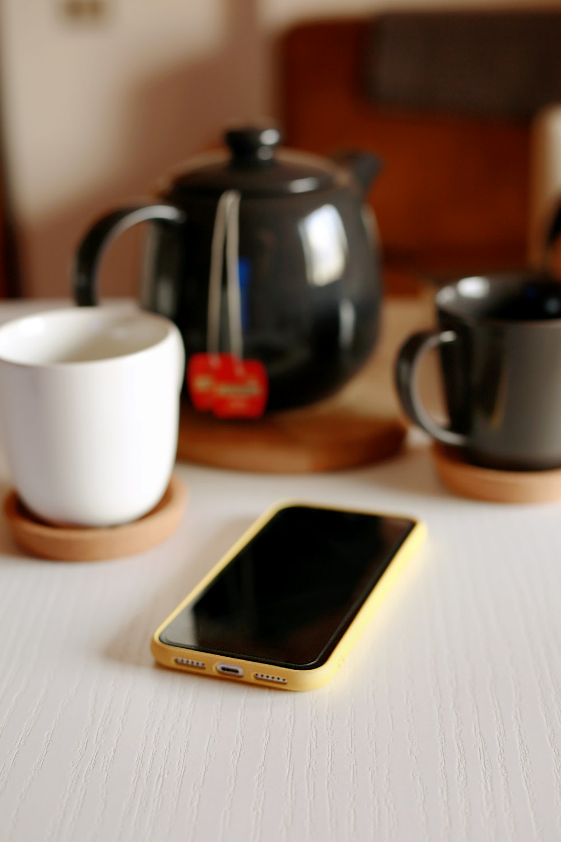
Seen from the camera, the black teapot lies at a depth of 0.73 meters.
Seen from the camera, the spot at pixel (345, 333) lies at a depth of 0.75 meters.
Seen from the camera, the teapot lid lies at a depth of 0.75 meters.
Seen from the camera, the tea bag string near (232, 274) lies at a depth of 0.73 meters.
Seen from the camera, the smartphone lies at a depth of 0.60 meters.
